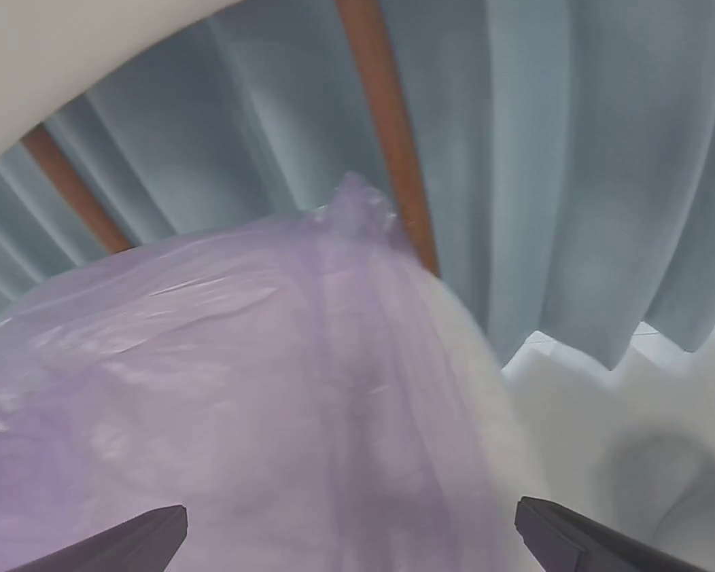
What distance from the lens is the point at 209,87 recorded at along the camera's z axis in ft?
1.032

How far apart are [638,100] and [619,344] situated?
359 millimetres

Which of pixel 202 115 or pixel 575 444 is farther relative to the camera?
pixel 575 444

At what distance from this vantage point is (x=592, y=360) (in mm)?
544

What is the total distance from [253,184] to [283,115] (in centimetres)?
11.2

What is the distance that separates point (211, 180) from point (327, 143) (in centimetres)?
14.8

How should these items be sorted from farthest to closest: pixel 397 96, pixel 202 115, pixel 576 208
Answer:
pixel 576 208
pixel 202 115
pixel 397 96

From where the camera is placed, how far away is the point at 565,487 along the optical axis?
0.441 meters

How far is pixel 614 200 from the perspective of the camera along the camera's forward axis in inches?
14.55

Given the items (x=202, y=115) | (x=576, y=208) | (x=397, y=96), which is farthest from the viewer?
(x=576, y=208)

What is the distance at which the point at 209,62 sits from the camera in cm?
29.3

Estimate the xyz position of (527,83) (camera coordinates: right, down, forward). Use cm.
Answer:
(14.9, -18.1, 27.5)

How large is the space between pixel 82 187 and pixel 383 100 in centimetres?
29.6

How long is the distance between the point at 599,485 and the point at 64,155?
80.2cm

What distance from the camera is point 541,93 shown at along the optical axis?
0.972 ft

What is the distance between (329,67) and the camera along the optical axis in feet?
0.990

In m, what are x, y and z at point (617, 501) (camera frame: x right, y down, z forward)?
(0.403, 0.314, 0.399)

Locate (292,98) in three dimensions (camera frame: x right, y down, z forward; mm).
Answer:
(-57, -171, 302)

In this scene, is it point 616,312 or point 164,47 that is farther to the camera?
point 616,312

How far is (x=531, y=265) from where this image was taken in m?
0.446

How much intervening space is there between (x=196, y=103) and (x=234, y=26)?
10.3 cm

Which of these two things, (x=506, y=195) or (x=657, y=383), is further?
(x=657, y=383)

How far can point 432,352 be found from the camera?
177mm
